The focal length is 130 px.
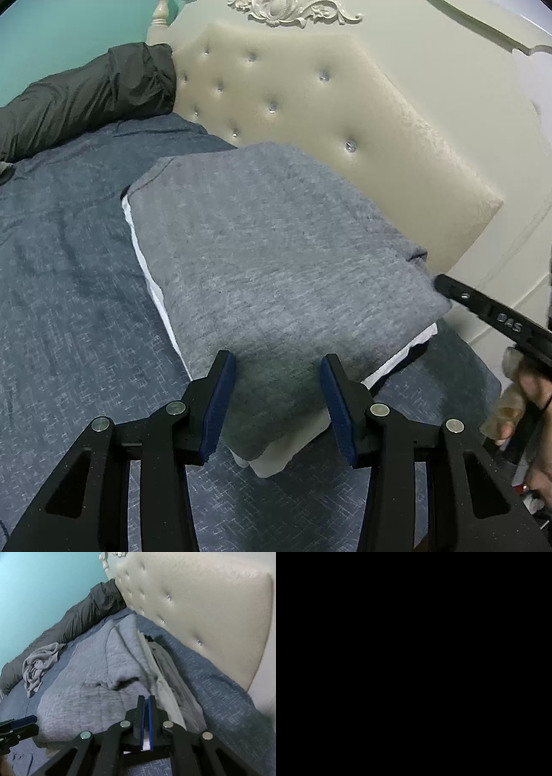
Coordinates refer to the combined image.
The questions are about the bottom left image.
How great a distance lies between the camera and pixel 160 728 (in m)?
0.076

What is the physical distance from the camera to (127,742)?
2.54 inches

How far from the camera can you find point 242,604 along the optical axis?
3.90 inches

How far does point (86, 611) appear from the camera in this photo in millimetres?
831

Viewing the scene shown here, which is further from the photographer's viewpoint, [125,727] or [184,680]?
[184,680]

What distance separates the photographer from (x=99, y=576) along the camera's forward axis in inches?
34.58

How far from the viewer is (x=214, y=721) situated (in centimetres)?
16.0

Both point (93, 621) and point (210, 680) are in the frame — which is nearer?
point (210, 680)

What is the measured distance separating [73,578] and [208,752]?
4.181ft

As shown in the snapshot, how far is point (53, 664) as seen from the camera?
742 millimetres

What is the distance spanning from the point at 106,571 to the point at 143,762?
47.99 inches

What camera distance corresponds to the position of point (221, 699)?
179mm

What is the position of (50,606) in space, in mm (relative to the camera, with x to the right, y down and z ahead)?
(-844, -545, 900)

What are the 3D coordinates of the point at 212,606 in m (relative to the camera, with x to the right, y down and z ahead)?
(0.110, -0.089, 0.151)

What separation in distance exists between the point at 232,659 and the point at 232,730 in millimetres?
117

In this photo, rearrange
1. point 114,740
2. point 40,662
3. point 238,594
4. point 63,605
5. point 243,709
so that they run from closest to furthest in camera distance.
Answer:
1. point 114,740
2. point 238,594
3. point 243,709
4. point 40,662
5. point 63,605

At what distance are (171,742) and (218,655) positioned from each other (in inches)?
7.87
